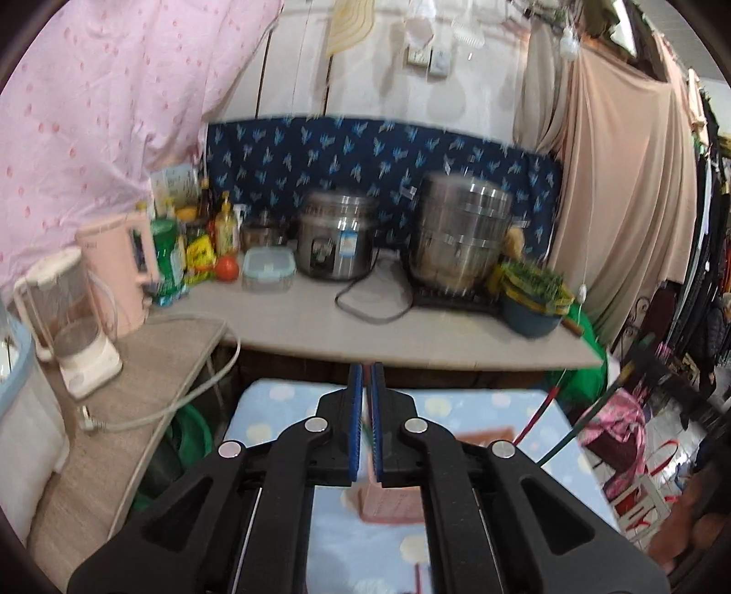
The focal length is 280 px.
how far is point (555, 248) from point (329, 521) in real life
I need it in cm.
115.0
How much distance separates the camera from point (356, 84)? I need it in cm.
87.9
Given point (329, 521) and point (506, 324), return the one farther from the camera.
point (506, 324)
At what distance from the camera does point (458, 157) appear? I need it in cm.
91.6
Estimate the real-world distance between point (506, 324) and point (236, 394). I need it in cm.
83.5
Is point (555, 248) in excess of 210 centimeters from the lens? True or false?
false
